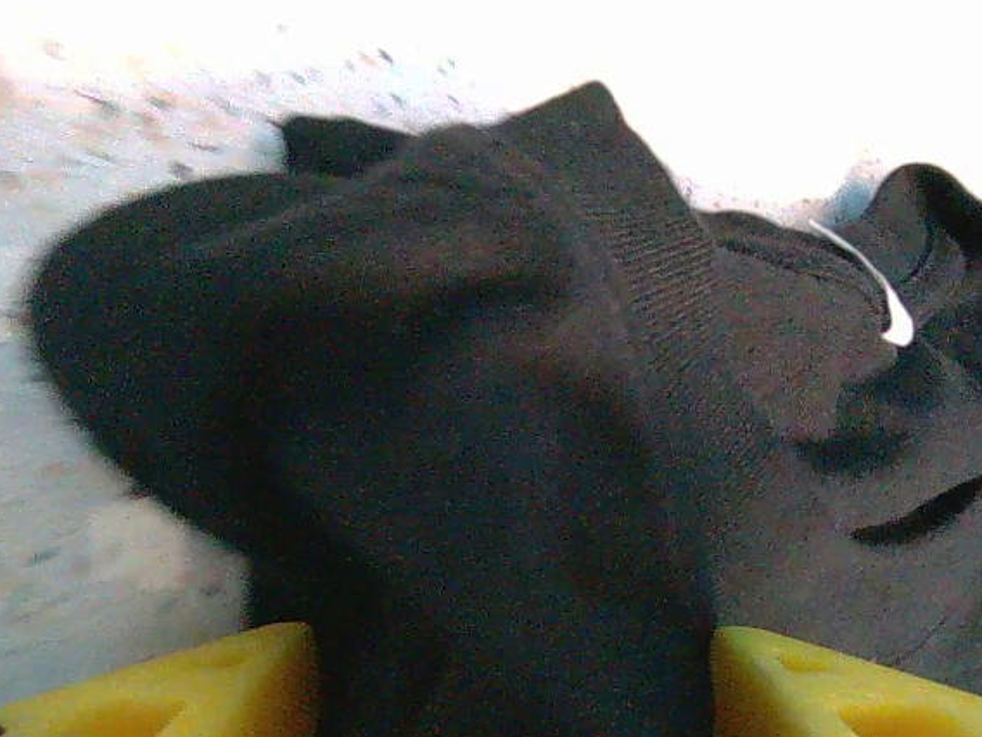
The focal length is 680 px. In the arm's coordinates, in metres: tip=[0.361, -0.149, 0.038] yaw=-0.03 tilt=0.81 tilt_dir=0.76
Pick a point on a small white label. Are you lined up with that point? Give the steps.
Small white label: at (892, 320)
Going straight down, the gripper lands at: (512, 661)
Offset right in the picture ~ 0.099 m
Offset up in the picture ~ 0.059 m
Picture right, in the arm's axes = (cos(yaw), sin(yaw)) = (cos(-0.03), sin(-0.03)) = (1.000, -0.030)
Picture up, in the arm's axes = (-sin(yaw), cos(yaw)) = (0.030, 1.000)
Move = offset right * picture right + offset up * picture up = 0.099 * (1.000, -0.030) + 0.059 * (0.030, 1.000) = (0.101, 0.056) m
Goal = tip + move = (0.361, -0.149) + (0.101, 0.056) = (0.462, -0.093) m
Length of the move = sqrt(0.101**2 + 0.056**2) = 0.115 m
Lined up (within 0.02 m)? 0.115 >= 0.02, so no
